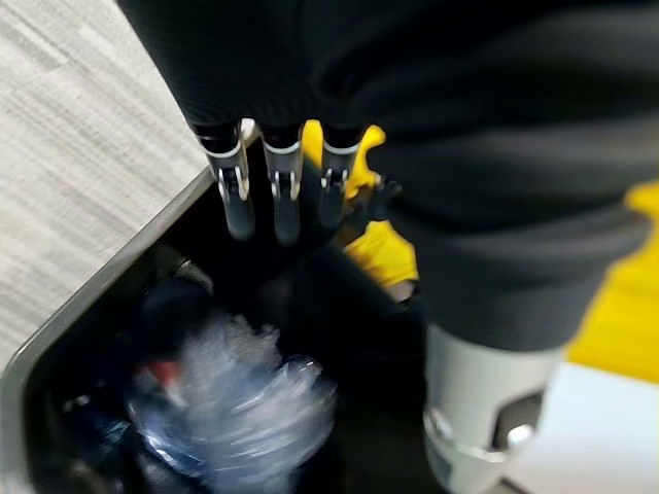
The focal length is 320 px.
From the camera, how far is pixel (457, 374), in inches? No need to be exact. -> 3
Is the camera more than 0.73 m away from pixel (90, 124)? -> no
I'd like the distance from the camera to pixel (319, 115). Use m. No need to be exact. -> 0.08
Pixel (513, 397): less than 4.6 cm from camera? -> no
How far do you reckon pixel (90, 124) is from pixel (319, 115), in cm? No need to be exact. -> 55
